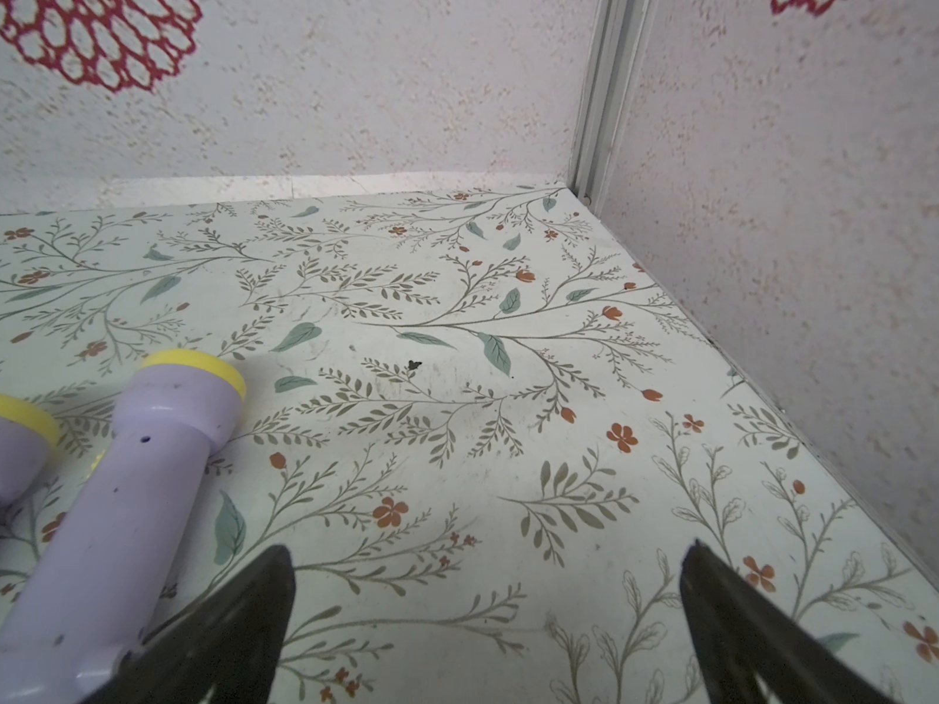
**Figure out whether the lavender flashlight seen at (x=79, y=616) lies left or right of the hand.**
left

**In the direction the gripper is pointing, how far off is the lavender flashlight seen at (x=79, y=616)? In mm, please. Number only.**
14

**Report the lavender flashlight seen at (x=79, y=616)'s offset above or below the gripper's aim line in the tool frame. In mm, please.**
down: 43

